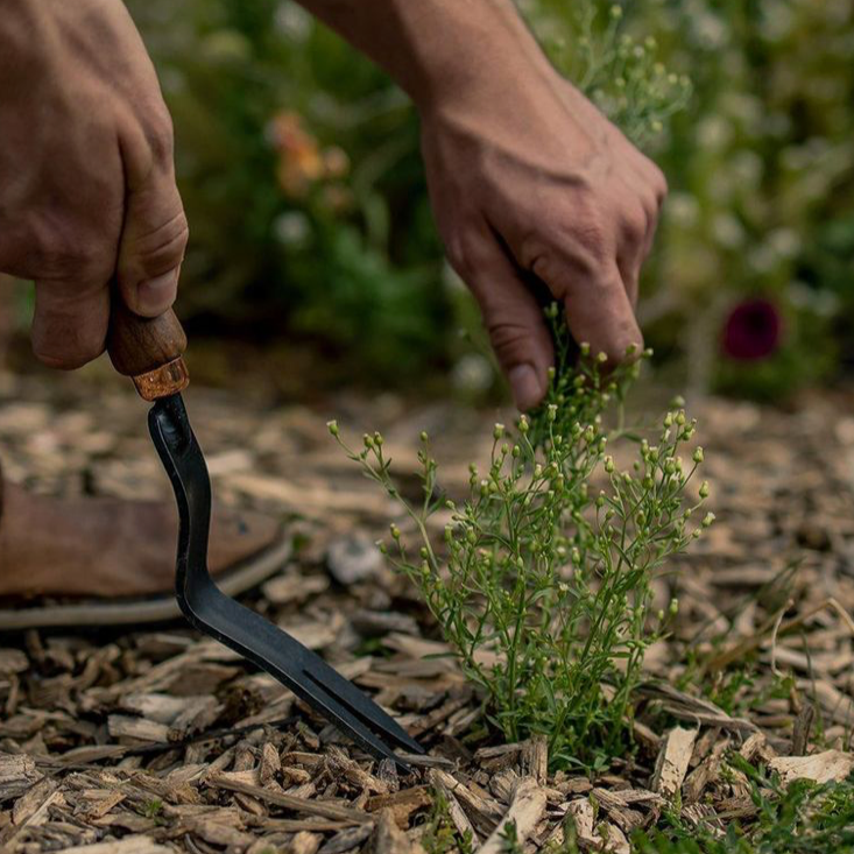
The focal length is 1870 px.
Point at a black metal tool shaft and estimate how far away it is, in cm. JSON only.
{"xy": [245, 619], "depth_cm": 77.4}
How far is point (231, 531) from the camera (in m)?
0.92
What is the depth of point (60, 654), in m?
0.88
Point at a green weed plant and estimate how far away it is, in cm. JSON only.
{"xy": [552, 555], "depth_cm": 72.5}
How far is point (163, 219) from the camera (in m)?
0.66
